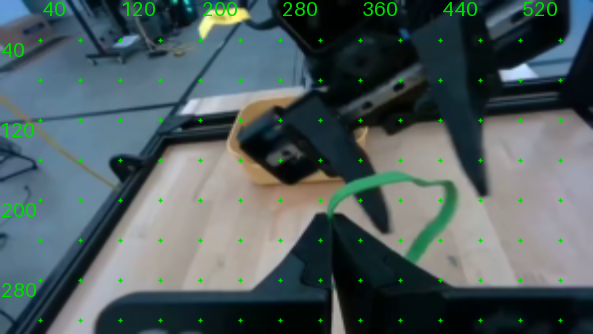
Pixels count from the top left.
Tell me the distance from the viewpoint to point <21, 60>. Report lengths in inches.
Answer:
approx. 183.4 in
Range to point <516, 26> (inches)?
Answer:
approx. 6.0 in
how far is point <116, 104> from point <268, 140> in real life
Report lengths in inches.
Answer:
approx. 131.2 in
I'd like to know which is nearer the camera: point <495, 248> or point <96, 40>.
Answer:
point <495, 248>
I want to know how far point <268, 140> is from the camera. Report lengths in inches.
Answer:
approx. 7.5 in
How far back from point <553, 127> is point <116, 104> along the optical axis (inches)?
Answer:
approx. 98.0 in
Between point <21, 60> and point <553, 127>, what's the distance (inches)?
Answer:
approx. 257.5 in
